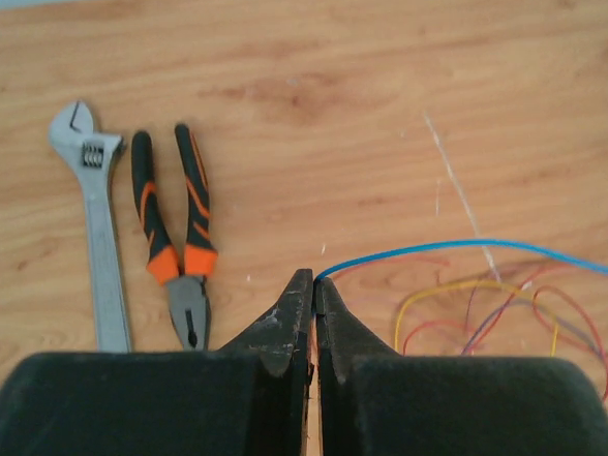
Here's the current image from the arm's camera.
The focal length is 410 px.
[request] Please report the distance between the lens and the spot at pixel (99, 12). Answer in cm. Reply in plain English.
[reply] The camera is separated from the spot at pixel (99, 12) by 40.3 centimetres.
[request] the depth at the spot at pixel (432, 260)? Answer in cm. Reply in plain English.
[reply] The camera is separated from the spot at pixel (432, 260) by 32.6 centimetres.
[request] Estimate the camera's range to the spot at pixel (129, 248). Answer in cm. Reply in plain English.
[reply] The spot at pixel (129, 248) lies at roughly 33.5 centimetres from the camera.
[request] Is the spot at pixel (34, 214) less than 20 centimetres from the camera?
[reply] no
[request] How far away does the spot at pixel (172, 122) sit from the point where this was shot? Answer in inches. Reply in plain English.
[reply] The camera is separated from the spot at pixel (172, 122) by 14.4 inches.
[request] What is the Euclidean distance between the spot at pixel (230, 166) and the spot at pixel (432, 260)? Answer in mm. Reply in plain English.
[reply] The actual distance between the spot at pixel (230, 166) and the spot at pixel (432, 260) is close to 188 millimetres.
